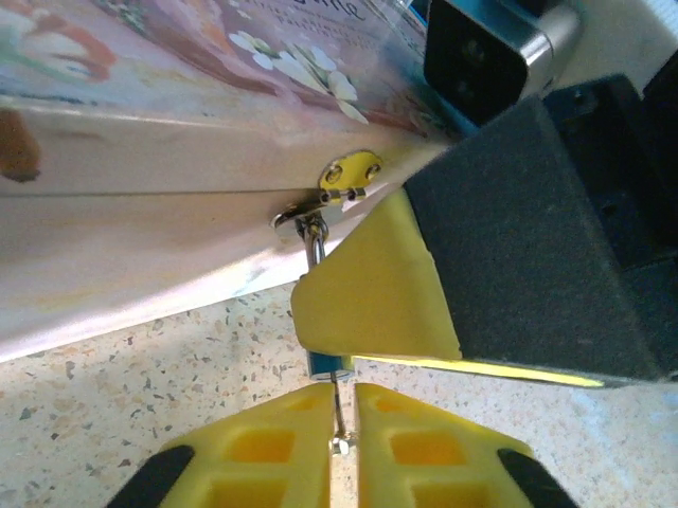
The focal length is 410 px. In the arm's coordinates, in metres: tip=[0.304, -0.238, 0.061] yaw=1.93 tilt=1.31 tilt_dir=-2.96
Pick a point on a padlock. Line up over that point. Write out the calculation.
Padlock: at (323, 366)
Going straight down, the gripper lands at: (344, 404)
Error right in the picture ≈ -0.004 m
Error up in the picture ≈ 0.010 m
Picture right, in the arm's axes = (cos(yaw), sin(yaw)) = (cos(1.93), sin(1.93)) = (-0.352, 0.936)
Picture up, in the arm's axes = (-sin(yaw), cos(yaw)) = (-0.936, -0.352)
Move = error right × picture right + error up × picture up = -0.004 × (-0.352, 0.936) + 0.010 × (-0.936, -0.352) = (-0.008, -0.007) m
New position = tip + move = (0.304, -0.238) + (-0.008, -0.007) = (0.296, -0.245) m
Length of the move = √((-0.008)² + (-0.007)²) = 0.011 m
Lined up to begin with (within 0.02 m)? 0.011 < 0.02, so yes
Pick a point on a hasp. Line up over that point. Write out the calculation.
Hasp: at (350, 176)
Going straight down, the gripper lands at: (344, 404)
Error right in the picture ≈ -0.013 m
Error up in the picture ≈ 0.053 m
Picture right, in the arm's axes = (cos(yaw), sin(yaw)) = (cos(1.93), sin(1.93)) = (-0.352, 0.936)
Picture up, in the arm's axes = (-sin(yaw), cos(yaw)) = (-0.936, -0.352)
Move = error right × picture right + error up × picture up = -0.013 × (-0.352, 0.936) + 0.053 × (-0.936, -0.352) = (-0.045, -0.031) m
New position = tip + move = (0.304, -0.238) + (-0.045, -0.031) = (0.259, -0.269) m
Length of the move = √((-0.045)² + (-0.031)²) = 0.055 m
Lined up to begin with (within 0.02 m)? 0.055 ≥ 0.02, so no
